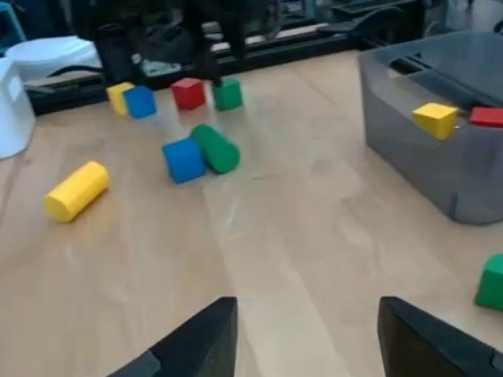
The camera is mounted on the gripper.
How wide is the blue cube at (182, 152) where the fingers would close on it? I need it in meters. No need to be exact. Digits only. -> 0.03
